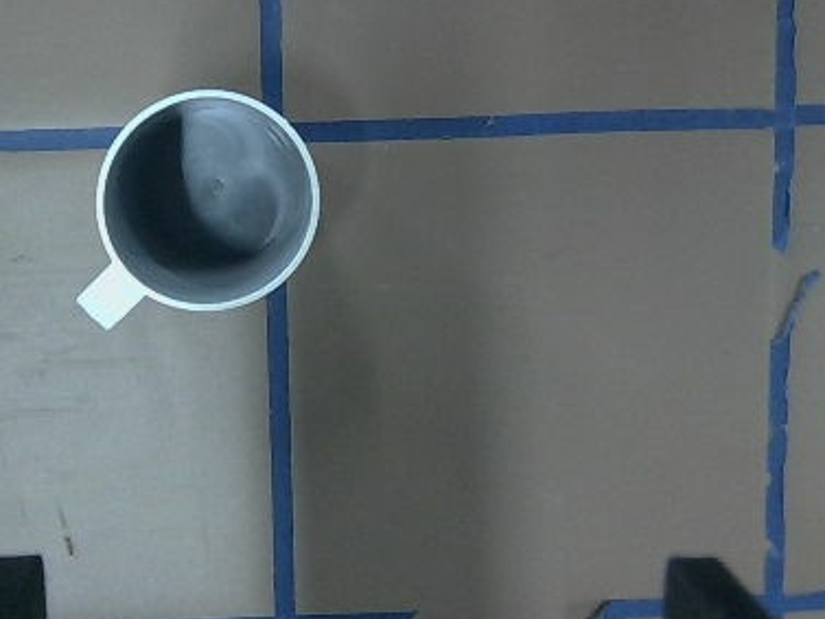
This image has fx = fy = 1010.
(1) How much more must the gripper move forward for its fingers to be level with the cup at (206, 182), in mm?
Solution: Approximately 317 mm.
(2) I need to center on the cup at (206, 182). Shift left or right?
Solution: Left, that's it.
